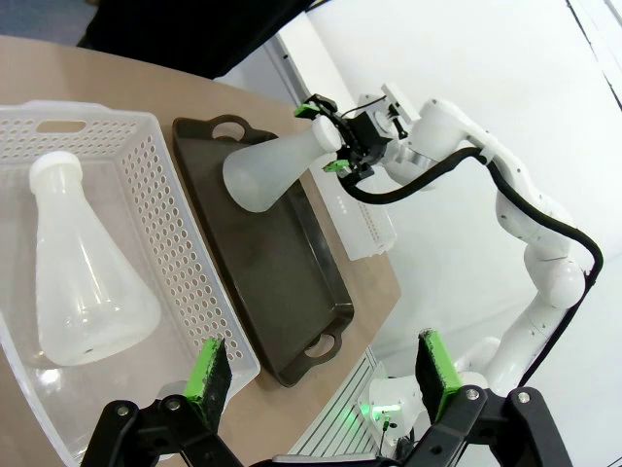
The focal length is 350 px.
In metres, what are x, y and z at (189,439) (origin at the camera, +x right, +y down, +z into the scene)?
(-0.032, 0.053, 0.079)

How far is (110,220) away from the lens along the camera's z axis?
12.85 inches

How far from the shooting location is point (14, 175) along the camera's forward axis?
240 mm

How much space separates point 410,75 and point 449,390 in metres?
1.576

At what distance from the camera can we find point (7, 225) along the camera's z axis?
0.225 meters

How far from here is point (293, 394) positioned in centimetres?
46.7

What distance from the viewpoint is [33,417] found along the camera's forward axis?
18.8 centimetres

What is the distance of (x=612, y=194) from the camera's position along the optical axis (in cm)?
119.1

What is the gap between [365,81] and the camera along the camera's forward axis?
1489mm

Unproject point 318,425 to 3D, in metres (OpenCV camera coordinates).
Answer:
(0.017, 0.407, 0.694)

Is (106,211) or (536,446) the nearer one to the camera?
(536,446)

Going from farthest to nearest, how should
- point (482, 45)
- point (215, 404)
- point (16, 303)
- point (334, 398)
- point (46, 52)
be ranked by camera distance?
point (482, 45) → point (334, 398) → point (46, 52) → point (16, 303) → point (215, 404)

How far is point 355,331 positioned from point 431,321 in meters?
1.225

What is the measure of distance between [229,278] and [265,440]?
21.1 cm

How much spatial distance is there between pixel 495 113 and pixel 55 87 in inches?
61.13

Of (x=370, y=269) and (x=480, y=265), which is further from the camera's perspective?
(x=480, y=265)

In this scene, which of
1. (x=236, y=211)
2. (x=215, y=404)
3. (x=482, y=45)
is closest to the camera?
(x=215, y=404)

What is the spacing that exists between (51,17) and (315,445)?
79.12 inches

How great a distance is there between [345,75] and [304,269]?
1.222 m

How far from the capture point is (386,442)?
89.3 cm

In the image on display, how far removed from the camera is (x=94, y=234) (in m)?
0.247

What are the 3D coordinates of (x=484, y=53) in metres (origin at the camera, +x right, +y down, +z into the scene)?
(0.762, -0.808, 1.264)

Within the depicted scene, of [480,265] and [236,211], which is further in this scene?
[480,265]
